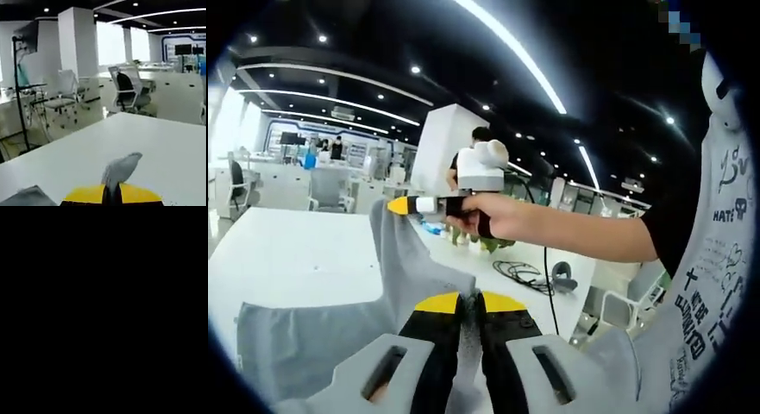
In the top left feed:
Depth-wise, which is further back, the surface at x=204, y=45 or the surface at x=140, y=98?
The surface at x=204, y=45.
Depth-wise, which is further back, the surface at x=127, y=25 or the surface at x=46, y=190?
The surface at x=127, y=25.
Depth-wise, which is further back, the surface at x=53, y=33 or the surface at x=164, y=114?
The surface at x=53, y=33.
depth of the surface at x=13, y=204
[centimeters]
About 40 cm.
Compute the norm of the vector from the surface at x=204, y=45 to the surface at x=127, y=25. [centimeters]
About 277 cm.
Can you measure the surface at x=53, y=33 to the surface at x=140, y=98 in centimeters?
About 368 cm.
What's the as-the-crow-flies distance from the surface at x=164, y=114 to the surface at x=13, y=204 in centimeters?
About 269 cm.
